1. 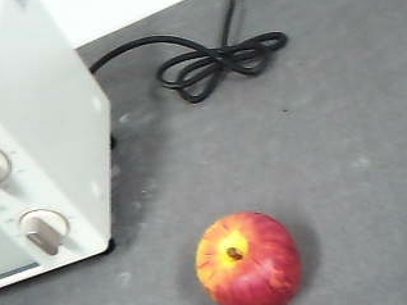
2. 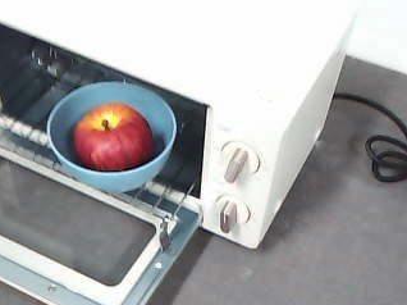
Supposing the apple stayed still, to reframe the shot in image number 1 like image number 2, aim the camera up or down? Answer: down
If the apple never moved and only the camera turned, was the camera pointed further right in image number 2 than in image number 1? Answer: yes
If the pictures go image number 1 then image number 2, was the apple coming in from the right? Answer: yes
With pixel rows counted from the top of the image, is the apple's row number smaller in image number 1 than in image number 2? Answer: no
